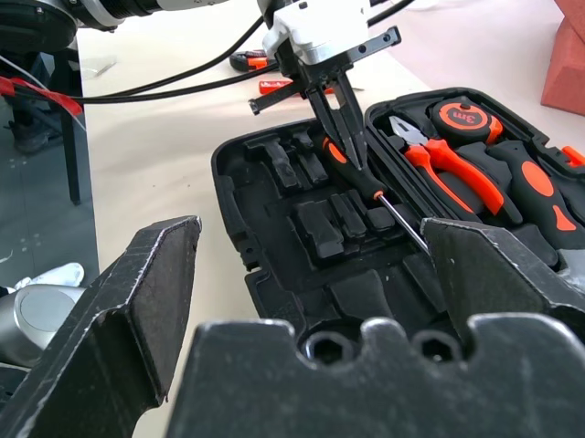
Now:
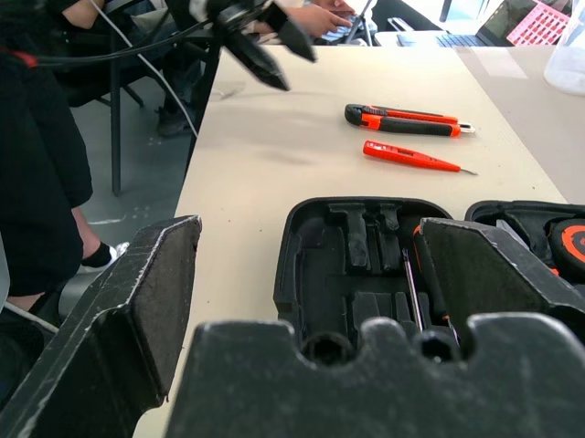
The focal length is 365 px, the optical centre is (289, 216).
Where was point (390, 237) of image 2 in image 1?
[309, 155]
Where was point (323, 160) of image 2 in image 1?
[223, 109]
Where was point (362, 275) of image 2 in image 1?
[296, 193]
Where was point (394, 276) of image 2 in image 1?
[324, 186]
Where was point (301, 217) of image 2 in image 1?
[223, 160]
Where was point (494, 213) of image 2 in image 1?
[386, 113]
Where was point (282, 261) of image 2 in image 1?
[223, 200]
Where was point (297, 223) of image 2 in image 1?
[222, 166]
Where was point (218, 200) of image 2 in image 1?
[132, 172]
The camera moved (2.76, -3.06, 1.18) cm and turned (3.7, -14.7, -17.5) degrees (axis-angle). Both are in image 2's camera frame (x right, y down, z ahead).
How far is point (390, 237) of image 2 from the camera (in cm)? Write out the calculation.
In image 1: (309, 155)
Lens distortion: small
Without the rotation = (309, 155) rotated by (-3.7, 14.7, 17.5) degrees = (419, 200)
Parallax in y = 200 - 237 = -37 px
Pixels from centre = 200 - 216 = -16 px
Depth = (focal length * move down - pixels from centre * move ahead) / parallax = (365 * (-3.06) - (-16) * 1.18) / (-37) = (-1116.9 - (-18.88)) / (-37) = -1098.02 / (-37) = 29.7 cm
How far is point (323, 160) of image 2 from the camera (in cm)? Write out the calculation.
In image 1: (223, 109)
Lens distortion: small
Without the rotation = (223, 109) rotated by (-3.7, 14.7, 17.5) degrees = (347, 134)
Parallax in y = 134 - 160 = -26 px
Pixels from centre = 134 - 216 = -82 px
Depth = (focal length * move down - pixels from centre * move ahead) / parallax = (365 * (-3.06) - (-82) * 1.18) / (-26) = (-1116.9 - (-96.76)) / (-26) = -1020.14 / (-26) = 39.2 cm
